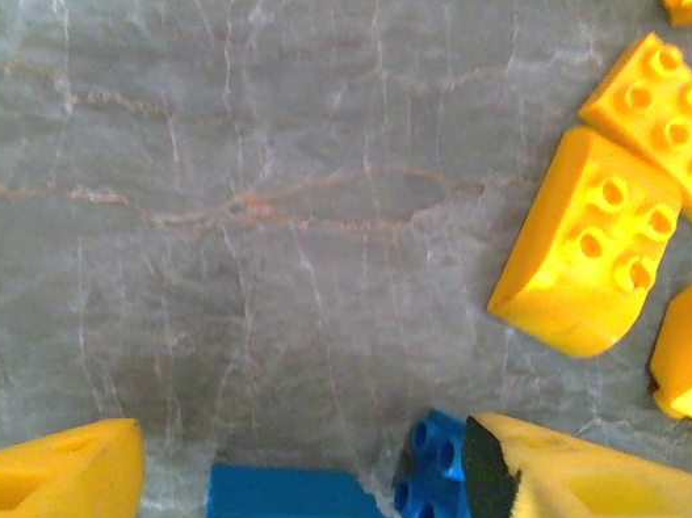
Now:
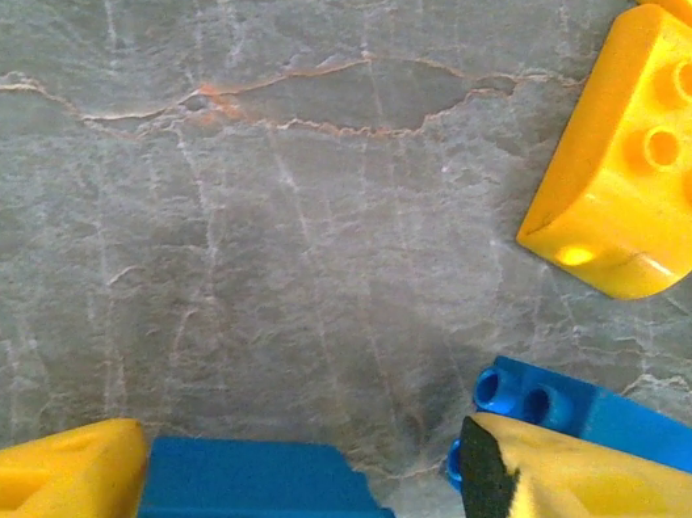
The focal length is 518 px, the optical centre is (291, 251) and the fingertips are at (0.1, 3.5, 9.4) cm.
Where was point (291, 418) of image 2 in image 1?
[309, 451]
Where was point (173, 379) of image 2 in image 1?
[218, 420]
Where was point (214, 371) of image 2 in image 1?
[249, 414]
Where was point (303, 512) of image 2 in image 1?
out of view
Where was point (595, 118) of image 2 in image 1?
[545, 215]
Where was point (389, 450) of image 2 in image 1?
[386, 478]
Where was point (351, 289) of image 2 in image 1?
[355, 349]
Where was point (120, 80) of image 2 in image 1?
[181, 191]
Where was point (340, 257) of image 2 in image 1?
[347, 324]
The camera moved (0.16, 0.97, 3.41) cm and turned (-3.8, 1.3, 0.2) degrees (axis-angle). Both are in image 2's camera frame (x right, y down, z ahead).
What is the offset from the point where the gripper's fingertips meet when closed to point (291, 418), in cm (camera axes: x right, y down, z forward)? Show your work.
Match in image 1: (309, 451)
Lens distortion: small
Corrected for the turn = (309, 451) rotated by (3.8, -1.3, -0.2) degrees = (298, 412)
Shift in x = 298 - 291 = 7 px, too small to triangulate
Depth ≈ 11.1 cm
Right of the camera = (x - centre x) * depth / focal length = (291 - 291) * 11.1 / 518 = 0.0 cm
Down from the camera = (y - centre y) * depth / focal length = (418 - 251) * 11.1 / 518 = 3.6 cm
Offset = (right, down, depth) - fingertips = (0.0, 3.6, 11.1) - (0.1, 3.5, 9.4) = (-0.1, 0.1, 1.7) cm
If I closed now, would that point be between the fingertips? no
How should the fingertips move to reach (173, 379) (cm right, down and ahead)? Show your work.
Match in image 1: (218, 420)
Lens distortion: small
Corrected for the turn = (218, 420) rotated by (3.8, -1.3, -0.2) degrees = (208, 384)
Shift in x = 208 - 173 = 35 px
Pixels from centre = 208 - 291 = -83 px
Depth = (focal length * move right - pixels from centre * move ahead) / shift = (518 * 0.16 - (-83) * 3.41) / 35 = (82.88 - (-283.03)) / 35 = 365.91 / 35 = 10.5 cm
Right of the camera = (x - centre x) * depth / focal length = (173 - 291) * 10.5 / 518 = -2.4 cm
Down from the camera = (y - centre y) * depth / focal length = (379 - 251) * 10.5 / 518 = 2.6 cm
Offset = (right, down, depth) - fingertips = (-2.4, 2.6, 10.5) - (0.1, 3.5, 9.4) = (-2.5, -0.9, 1.1) cm
If I closed now, would that point be between the fingertips? maybe
